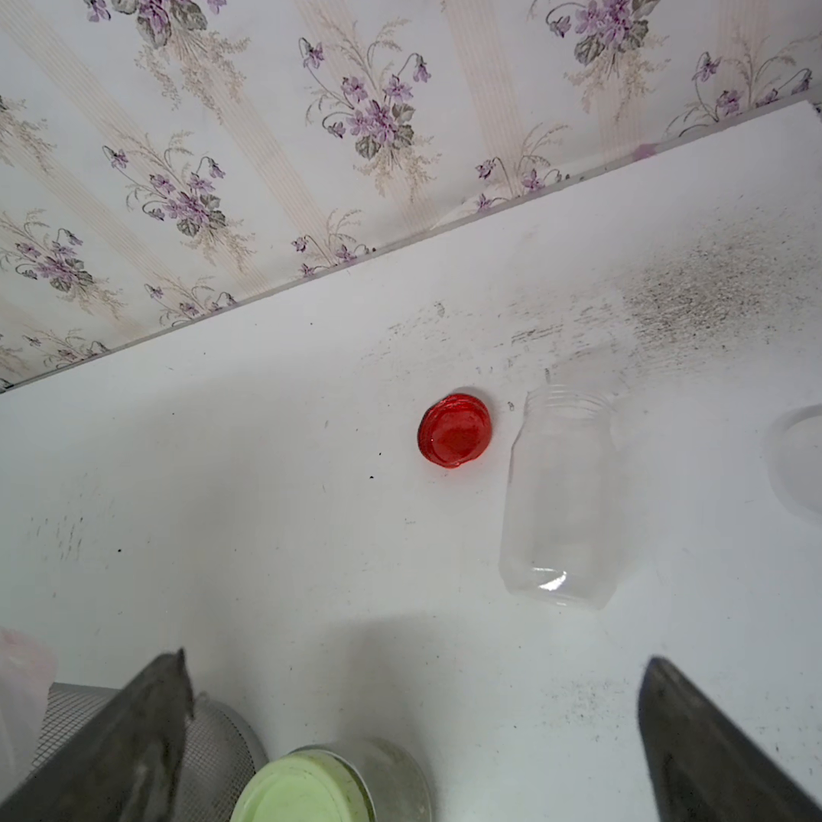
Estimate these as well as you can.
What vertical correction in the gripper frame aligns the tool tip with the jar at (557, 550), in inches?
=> down by 6.9
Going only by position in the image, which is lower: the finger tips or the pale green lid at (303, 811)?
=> the pale green lid at (303, 811)
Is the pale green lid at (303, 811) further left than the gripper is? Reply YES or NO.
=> YES
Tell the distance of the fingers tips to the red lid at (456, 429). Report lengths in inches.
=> 13.9
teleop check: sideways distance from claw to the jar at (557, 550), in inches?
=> right by 4.2
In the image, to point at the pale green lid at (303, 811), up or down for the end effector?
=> down
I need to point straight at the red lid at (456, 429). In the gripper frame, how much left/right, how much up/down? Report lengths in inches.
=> right by 1.5, down by 5.4
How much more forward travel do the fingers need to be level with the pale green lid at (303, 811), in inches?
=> 3.4
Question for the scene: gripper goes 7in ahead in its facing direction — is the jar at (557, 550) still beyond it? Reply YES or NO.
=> YES
